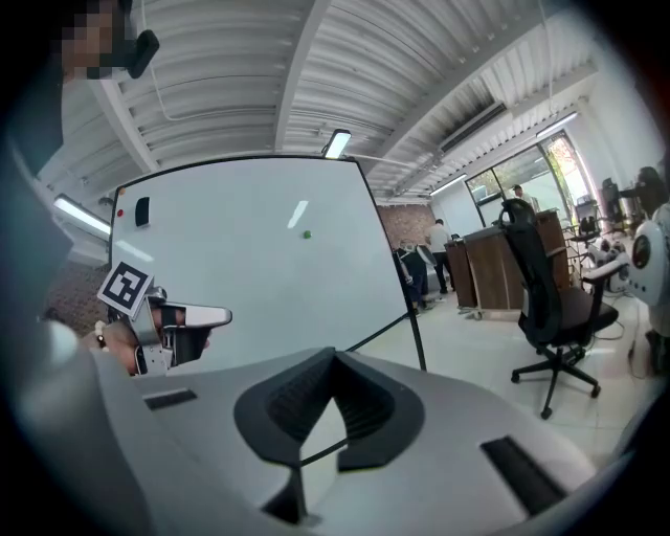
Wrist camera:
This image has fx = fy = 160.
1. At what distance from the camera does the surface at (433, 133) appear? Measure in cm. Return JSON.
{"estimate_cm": 206}
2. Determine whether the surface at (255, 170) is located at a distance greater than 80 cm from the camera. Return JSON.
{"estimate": false}
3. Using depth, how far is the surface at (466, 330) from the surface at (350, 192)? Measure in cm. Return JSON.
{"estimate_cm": 210}
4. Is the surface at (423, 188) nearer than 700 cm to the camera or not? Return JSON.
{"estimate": true}
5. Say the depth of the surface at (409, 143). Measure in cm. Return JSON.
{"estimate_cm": 232}
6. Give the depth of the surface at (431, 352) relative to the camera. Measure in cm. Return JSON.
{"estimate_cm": 146}
